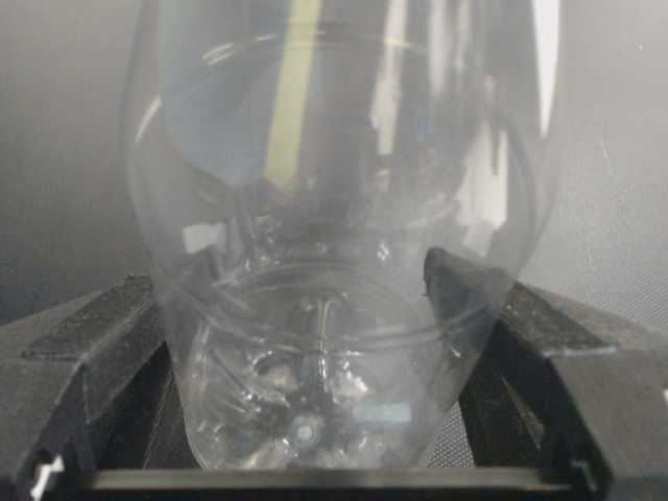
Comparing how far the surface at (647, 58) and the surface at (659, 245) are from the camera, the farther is the surface at (647, 58).
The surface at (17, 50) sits 10.0 inches from the camera.
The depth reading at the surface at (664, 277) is 8.8 inches.
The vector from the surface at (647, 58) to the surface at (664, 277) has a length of 4.6 inches.
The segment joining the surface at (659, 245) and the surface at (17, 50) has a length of 9.8 inches.
